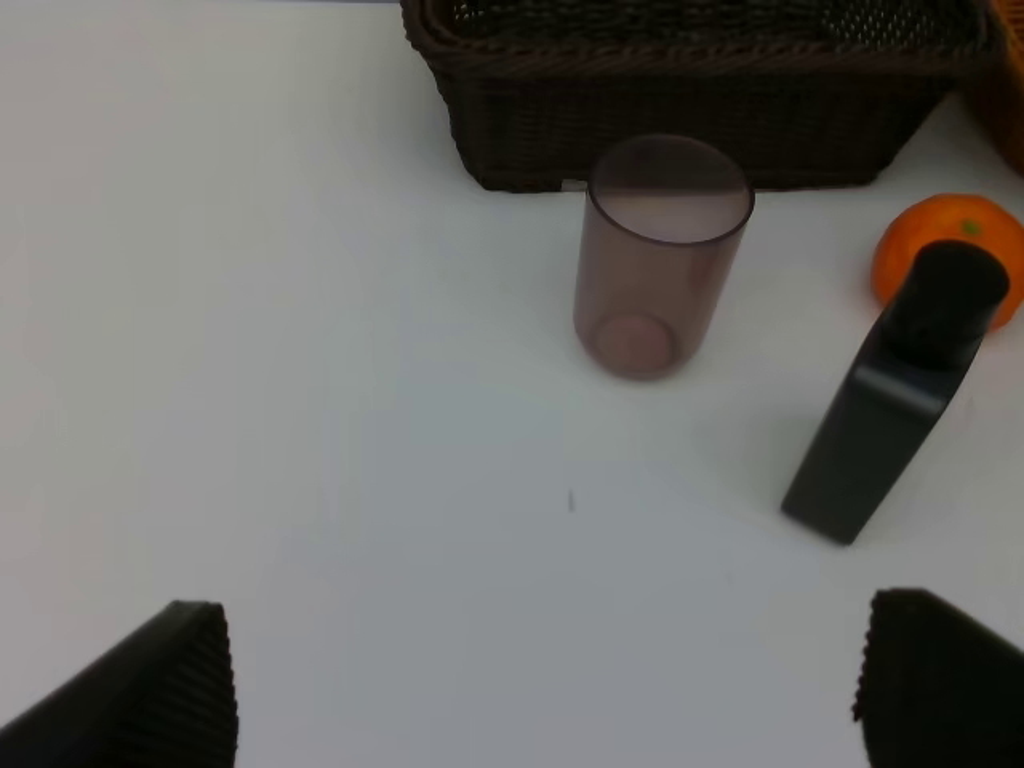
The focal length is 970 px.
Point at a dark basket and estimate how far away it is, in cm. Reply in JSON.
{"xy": [812, 88], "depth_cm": 46.2}
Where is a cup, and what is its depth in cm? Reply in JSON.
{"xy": [669, 204], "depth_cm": 40.9}
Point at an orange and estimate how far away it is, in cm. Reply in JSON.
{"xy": [972, 220], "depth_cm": 46.3}
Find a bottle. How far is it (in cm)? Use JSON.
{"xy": [912, 364], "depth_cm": 33.8}
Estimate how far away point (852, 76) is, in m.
0.45
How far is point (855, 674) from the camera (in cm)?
38.1
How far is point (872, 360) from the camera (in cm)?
34.3
